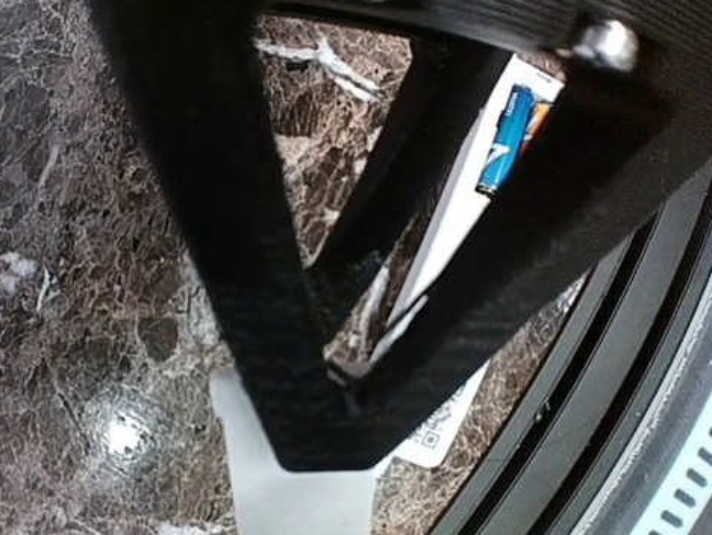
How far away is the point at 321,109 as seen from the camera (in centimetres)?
18.9

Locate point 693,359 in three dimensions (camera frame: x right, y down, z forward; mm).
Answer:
(152, 39, 197)

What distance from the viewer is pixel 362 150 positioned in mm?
190

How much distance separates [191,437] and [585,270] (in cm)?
16.3

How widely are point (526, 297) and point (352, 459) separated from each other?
0.035 meters

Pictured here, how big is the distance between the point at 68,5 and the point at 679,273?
291 mm

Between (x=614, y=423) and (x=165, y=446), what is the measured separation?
18.3cm

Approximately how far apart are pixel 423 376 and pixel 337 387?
11 mm

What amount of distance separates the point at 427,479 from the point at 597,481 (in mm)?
77

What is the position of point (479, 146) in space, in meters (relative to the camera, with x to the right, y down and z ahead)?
(0.043, -0.042, 0.173)

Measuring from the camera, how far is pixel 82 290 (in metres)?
0.177

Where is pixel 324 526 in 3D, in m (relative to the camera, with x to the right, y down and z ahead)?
(-0.005, 0.045, 0.084)

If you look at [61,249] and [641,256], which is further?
[641,256]

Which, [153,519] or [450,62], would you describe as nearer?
[450,62]

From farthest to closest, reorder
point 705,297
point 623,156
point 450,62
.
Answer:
point 705,297 → point 450,62 → point 623,156

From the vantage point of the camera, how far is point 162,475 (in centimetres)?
17.7

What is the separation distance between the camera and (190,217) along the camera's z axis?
42mm

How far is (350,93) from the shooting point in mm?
190

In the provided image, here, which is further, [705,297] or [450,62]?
[705,297]

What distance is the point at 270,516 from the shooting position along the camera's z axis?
81 mm

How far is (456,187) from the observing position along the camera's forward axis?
17.2cm

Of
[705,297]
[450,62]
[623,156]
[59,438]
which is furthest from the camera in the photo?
[705,297]

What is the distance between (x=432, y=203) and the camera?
18.8cm
